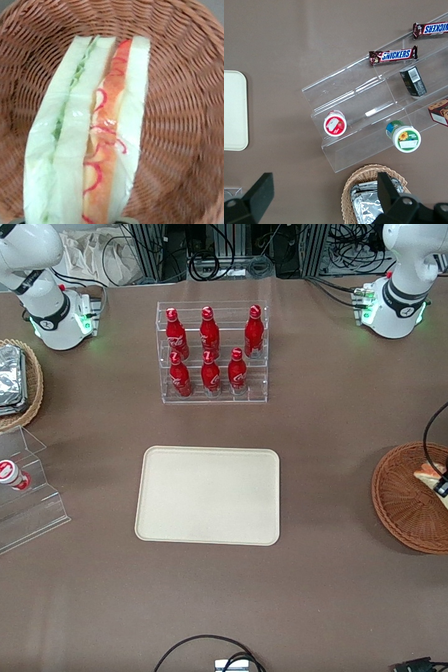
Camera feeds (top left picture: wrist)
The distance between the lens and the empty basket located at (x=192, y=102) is 31.7 cm.
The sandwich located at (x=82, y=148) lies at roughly 12.6 cm from the camera.
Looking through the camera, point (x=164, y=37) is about 31.6 cm away.
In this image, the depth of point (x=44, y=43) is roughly 33.4 cm.
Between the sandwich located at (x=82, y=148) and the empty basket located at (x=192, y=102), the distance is 21.5 cm.
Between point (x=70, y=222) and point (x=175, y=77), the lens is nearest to point (x=70, y=222).
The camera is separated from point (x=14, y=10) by 29.3 cm.
